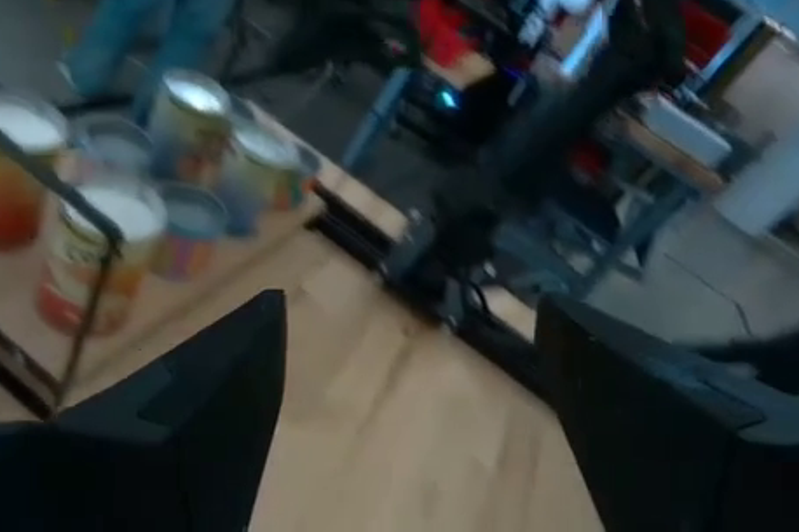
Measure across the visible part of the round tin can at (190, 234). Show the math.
True span ≈ 8.1 cm
Edge pixels: (187, 278), (195, 188)
Span in the image = √((195 - 187)² + (278 - 188)²) = 90 px
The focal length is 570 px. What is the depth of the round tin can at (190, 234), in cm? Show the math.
Depth = focal length × true span / span in the image = 570 × 8.1 / 90 = 51.3 cm
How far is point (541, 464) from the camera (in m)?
0.620
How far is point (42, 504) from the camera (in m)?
0.037
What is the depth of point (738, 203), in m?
5.009
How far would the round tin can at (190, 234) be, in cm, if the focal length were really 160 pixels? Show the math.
Depth = focal length × true span / span in the image = 160 × 8.1 / 90 = 14.4 cm
